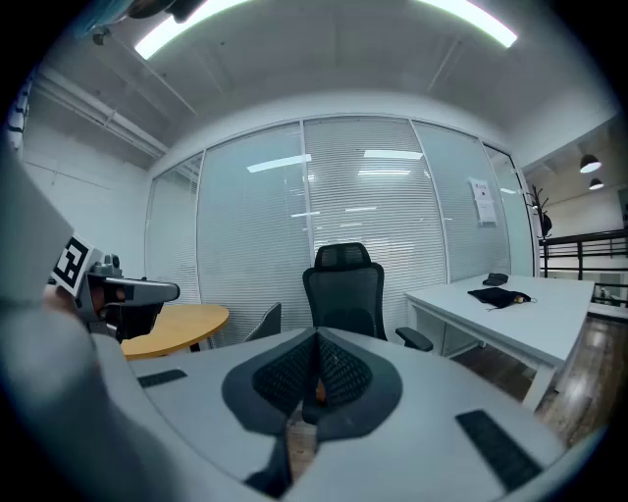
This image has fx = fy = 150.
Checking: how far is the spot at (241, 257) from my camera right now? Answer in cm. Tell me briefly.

About 112.9 centimeters from the camera.

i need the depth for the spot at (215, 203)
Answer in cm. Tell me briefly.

117.5 centimeters or so.

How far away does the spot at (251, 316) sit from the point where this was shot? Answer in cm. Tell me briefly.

Roughly 110.2 centimeters from the viewpoint.

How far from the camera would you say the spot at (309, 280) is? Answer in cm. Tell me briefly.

Roughly 95.9 centimeters from the viewpoint.

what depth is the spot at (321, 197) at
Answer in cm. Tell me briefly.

Estimated at 109.3 centimeters.

